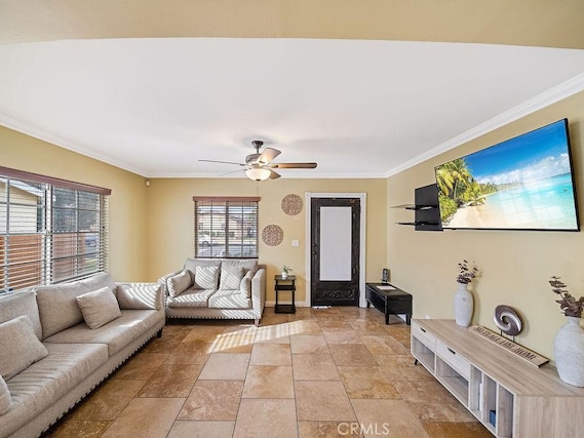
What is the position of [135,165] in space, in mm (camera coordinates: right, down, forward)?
(-2688, -918, 4225)

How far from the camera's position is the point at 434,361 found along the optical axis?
8.40 feet

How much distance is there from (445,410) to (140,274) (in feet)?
15.7

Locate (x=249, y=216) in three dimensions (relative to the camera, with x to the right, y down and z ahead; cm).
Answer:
(-84, -4, 492)

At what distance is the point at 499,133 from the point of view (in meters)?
2.50

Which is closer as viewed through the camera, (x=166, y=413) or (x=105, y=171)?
(x=166, y=413)

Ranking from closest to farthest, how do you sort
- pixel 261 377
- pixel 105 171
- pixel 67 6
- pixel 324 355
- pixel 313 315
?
pixel 67 6 < pixel 261 377 < pixel 324 355 < pixel 105 171 < pixel 313 315

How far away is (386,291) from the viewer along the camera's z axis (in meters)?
4.29

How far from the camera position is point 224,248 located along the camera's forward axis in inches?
193

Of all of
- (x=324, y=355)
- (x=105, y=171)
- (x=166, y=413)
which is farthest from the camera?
(x=105, y=171)

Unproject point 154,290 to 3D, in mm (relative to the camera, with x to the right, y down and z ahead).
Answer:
(-1824, 945, 3263)

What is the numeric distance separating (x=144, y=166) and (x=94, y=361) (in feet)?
10.4

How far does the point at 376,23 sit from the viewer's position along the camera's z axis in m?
0.97

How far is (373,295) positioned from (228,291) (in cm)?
248

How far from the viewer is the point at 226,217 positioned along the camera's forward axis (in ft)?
16.1

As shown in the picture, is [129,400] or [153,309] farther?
[153,309]

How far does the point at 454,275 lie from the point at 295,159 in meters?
2.54

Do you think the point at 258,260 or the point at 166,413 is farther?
the point at 258,260

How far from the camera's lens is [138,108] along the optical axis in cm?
211

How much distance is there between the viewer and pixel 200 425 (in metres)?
1.93

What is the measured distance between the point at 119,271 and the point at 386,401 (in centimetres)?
411

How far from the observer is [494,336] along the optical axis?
2.40 metres

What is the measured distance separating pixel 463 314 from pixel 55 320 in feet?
13.5
